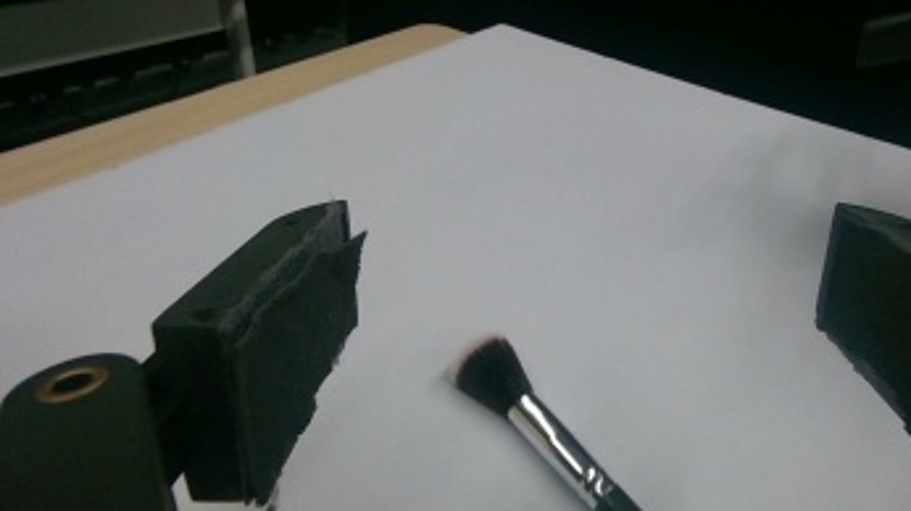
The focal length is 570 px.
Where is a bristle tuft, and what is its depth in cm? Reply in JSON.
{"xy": [488, 372], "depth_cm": 23.0}
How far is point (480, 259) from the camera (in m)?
0.311
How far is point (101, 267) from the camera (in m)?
0.275
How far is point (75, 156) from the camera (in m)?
0.382
